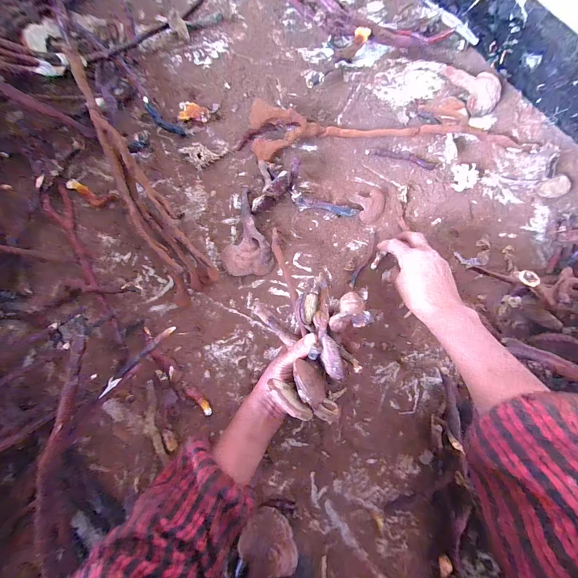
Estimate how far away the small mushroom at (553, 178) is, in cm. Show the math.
Edges: (554, 154), (554, 198)
True size ≈ 7.5 cm
Apparent size = 198 − 154 = 44 px
Focal length ≈ 250 px
Distance = focal length × true size / apparent size = 250 × 7.5 / 44 = 42.6 cm
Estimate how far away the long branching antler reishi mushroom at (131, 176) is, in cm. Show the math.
Edges: (64, 48), (213, 281)
True size ≈ 43.9 cm
Apparent size = √((213 − 64)² + (281 − 48)²) = 277 px
Distance = focal length × true size / apparent size = 250 × 43.9 / 277 = 39.6 cm
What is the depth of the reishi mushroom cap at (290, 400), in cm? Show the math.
Edges: (269, 379), (308, 421)
True size ≈ 6.2 cm
Apparent size = √((308 − 269)² + (421 − 379)²) = 57 px
Distance = focal length × true size / apparent size = 250 × 6.2 / 57 = 27.2 cm
